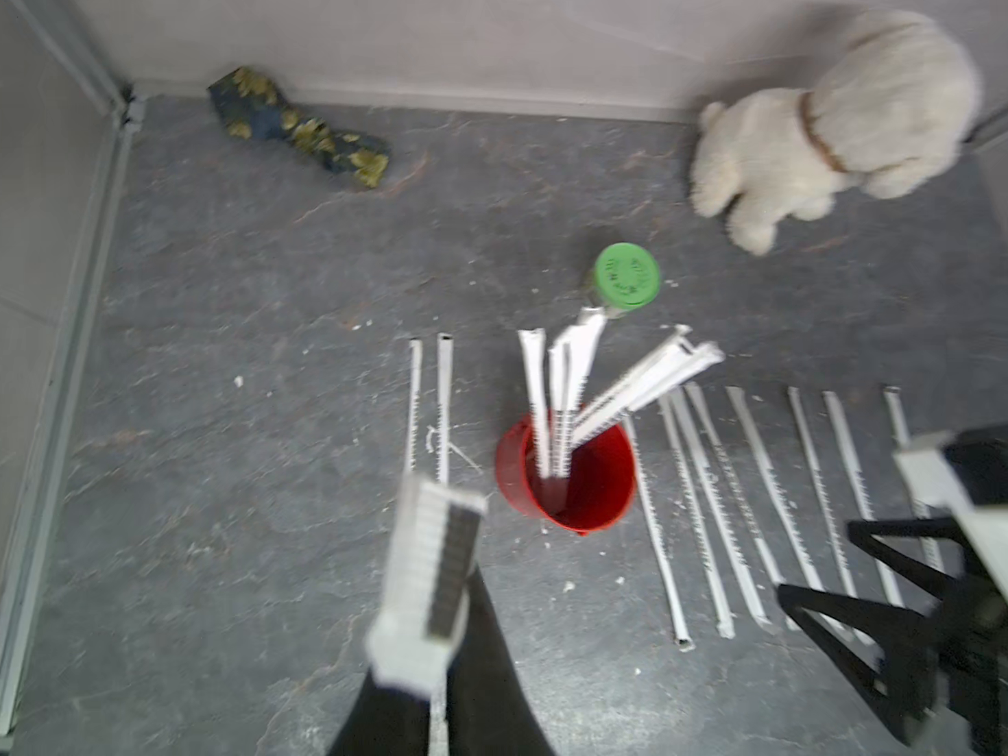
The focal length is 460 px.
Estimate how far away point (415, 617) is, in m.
0.066
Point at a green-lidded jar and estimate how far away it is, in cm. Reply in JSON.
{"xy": [626, 271], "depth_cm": 48.7}
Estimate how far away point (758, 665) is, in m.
0.437
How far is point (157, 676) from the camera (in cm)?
39.8
